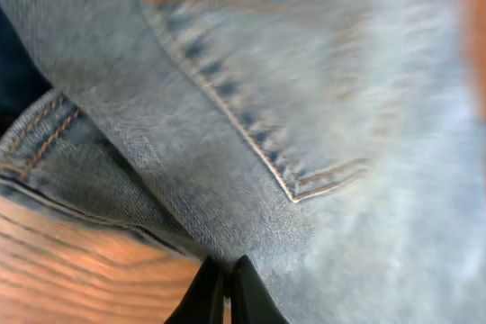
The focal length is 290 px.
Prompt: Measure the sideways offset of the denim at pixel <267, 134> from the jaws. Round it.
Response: Right by 2 cm

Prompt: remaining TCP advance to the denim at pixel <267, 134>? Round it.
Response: 8 cm

